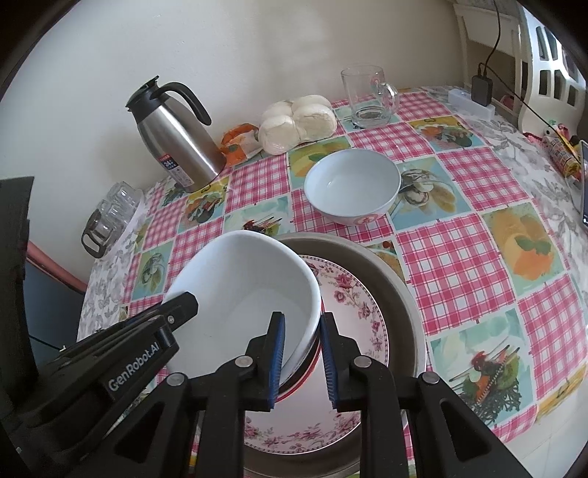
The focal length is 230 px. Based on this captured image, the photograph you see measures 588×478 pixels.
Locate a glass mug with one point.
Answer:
(368, 96)

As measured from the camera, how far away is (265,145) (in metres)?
0.38

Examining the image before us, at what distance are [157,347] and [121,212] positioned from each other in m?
0.66

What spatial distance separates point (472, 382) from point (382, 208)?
0.20m

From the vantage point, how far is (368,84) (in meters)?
0.29

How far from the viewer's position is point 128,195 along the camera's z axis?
0.54m

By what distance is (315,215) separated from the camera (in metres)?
0.30

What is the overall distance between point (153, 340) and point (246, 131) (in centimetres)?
50.8

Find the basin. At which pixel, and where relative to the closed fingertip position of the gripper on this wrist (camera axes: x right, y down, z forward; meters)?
(389, 272), offset (0.073, -0.026, 0.043)

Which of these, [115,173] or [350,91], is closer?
[350,91]

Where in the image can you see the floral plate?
[352,301]

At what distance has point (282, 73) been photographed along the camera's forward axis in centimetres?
42.0

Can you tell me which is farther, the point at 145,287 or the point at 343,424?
the point at 145,287

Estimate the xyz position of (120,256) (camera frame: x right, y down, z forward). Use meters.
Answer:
(-0.488, -0.007, 0.480)

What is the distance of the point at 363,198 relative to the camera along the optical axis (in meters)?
0.26

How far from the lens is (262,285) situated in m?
0.16

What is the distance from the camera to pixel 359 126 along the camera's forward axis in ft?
1.25

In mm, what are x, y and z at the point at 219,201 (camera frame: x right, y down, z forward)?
(-150, -110, 404)

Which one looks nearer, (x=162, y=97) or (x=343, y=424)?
(x=343, y=424)

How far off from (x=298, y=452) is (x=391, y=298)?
0.14 m
